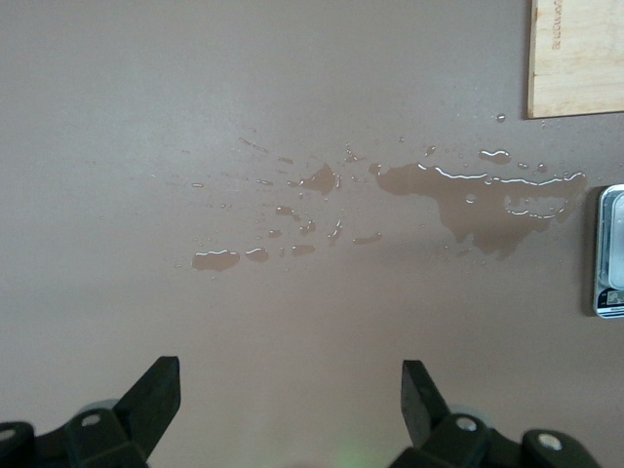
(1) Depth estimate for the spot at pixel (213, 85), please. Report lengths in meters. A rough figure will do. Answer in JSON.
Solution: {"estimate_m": 0.52}
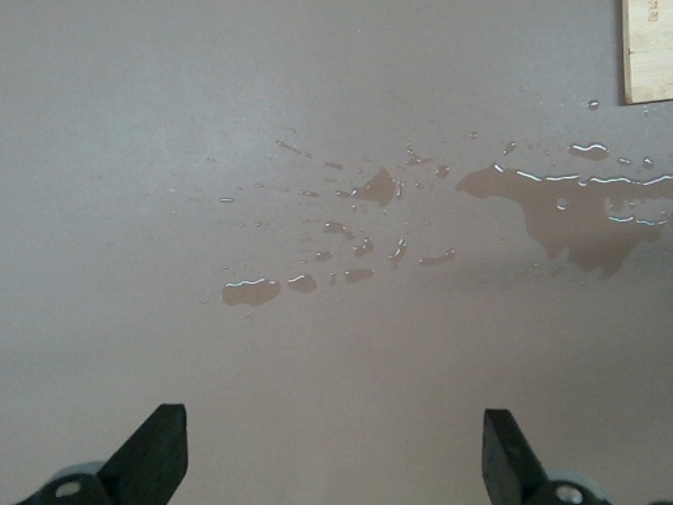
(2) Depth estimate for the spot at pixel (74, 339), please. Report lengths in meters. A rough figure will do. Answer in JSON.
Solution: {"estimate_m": 0.65}
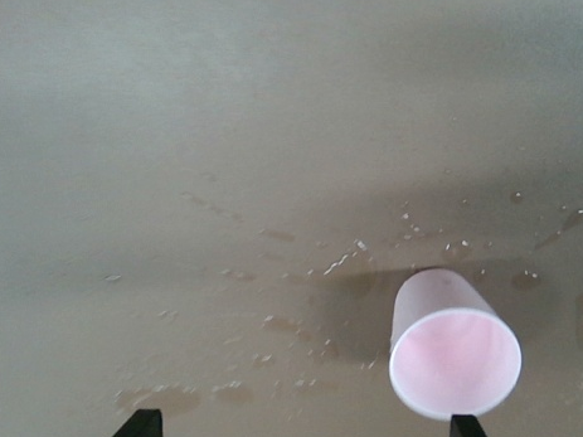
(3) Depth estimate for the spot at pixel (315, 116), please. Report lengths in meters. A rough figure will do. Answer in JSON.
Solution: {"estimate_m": 0.32}
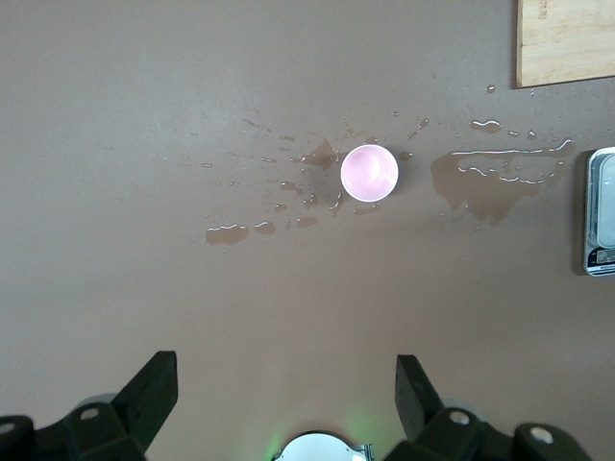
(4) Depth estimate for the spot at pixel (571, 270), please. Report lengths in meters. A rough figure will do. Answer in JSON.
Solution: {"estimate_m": 0.62}
